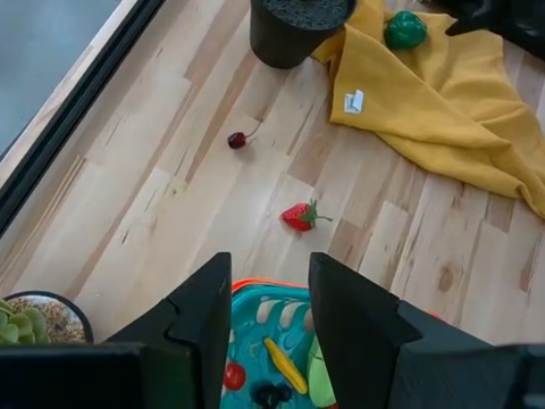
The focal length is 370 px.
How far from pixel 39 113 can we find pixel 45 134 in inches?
1.43

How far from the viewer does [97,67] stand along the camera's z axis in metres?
0.402

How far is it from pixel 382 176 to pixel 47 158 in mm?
394

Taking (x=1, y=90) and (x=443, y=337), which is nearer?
(x=443, y=337)

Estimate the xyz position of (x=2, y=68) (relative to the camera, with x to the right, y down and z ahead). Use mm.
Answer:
(-928, -468, 1187)

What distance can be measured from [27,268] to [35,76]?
3.802 ft

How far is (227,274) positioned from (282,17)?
36.4cm

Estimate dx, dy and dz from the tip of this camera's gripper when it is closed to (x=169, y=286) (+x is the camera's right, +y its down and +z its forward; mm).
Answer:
(-110, 67, 272)

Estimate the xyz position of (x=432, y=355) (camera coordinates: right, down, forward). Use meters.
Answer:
(0.022, 0.021, 0.053)

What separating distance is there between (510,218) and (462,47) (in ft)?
0.849

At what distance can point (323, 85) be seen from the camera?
19.54 inches

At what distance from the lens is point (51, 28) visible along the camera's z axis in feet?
4.153

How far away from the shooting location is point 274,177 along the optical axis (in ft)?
1.459

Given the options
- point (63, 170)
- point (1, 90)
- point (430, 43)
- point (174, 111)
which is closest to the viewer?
point (63, 170)

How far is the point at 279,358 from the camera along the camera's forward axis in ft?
1.253

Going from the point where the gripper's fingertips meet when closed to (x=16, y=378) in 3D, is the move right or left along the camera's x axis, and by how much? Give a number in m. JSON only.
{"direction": "left", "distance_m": 0.026}

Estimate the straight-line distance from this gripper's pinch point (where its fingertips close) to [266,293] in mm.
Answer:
209

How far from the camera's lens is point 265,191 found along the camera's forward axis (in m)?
0.437

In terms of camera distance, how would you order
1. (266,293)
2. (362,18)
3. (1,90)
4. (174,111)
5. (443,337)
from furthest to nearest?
1. (1,90)
2. (362,18)
3. (174,111)
4. (266,293)
5. (443,337)

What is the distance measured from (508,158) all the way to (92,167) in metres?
0.525

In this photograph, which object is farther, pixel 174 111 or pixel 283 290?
pixel 174 111

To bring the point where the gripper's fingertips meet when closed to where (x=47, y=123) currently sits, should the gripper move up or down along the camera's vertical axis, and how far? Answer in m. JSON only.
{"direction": "up", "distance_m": 0.106}

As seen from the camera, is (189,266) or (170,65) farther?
(170,65)

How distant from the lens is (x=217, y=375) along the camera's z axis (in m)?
0.079

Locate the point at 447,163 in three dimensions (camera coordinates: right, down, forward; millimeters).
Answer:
(226, -54, 496)

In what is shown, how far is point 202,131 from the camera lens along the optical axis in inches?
17.10

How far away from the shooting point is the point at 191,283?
8.1 cm
